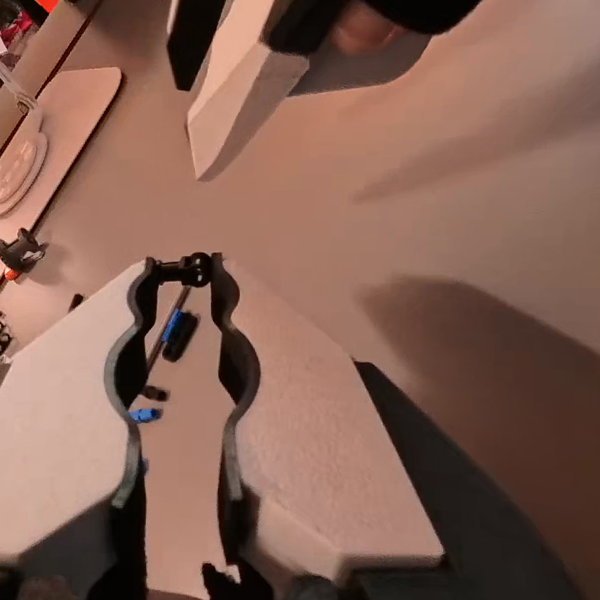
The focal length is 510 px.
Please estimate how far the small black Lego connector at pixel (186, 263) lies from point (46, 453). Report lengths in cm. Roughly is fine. My estimate is 8 cm.
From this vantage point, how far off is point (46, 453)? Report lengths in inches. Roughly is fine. 3 in from the camera.
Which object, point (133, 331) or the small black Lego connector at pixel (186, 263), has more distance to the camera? The small black Lego connector at pixel (186, 263) is the farther one.
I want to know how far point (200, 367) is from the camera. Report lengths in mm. 209 mm or so.
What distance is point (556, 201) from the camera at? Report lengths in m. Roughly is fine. It's 0.17 m away.
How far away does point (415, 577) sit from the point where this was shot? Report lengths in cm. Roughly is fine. 6 cm.
